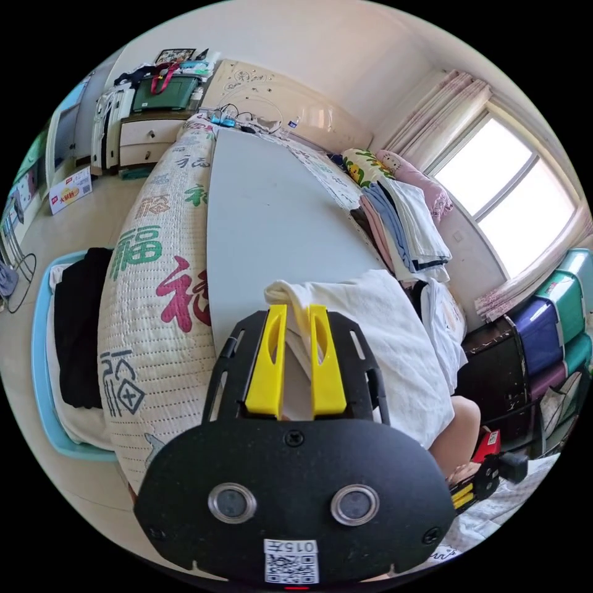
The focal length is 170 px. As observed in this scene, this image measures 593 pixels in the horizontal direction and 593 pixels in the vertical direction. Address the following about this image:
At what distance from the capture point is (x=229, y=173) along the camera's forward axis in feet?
1.088

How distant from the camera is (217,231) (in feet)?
0.731

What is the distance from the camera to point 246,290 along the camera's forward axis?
197mm

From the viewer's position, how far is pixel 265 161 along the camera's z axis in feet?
1.600

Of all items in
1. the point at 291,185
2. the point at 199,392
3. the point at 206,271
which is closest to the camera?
the point at 199,392

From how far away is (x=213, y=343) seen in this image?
16.2cm

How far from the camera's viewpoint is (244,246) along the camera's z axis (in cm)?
23.2

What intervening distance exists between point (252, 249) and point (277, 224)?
0.305ft

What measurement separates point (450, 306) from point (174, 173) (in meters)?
1.360

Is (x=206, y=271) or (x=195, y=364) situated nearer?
(x=195, y=364)

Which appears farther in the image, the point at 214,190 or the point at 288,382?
the point at 214,190

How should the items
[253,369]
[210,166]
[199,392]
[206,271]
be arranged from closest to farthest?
1. [253,369]
2. [199,392]
3. [206,271]
4. [210,166]

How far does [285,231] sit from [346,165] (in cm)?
143.6

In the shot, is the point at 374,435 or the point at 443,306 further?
the point at 443,306

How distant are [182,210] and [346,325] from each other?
31.8 centimetres

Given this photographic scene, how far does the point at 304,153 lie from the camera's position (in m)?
0.924

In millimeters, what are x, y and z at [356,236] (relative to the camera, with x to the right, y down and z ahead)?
(164, -184, 456)

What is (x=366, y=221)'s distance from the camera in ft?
1.719

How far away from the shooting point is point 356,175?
43.74 inches

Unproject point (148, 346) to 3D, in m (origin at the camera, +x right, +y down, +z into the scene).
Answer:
(-0.145, 0.043, 0.126)

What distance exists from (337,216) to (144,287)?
49.1 centimetres

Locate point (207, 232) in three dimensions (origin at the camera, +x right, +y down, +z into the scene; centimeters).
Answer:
(-13.0, -9.8, 21.4)

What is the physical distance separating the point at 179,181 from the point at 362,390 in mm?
461
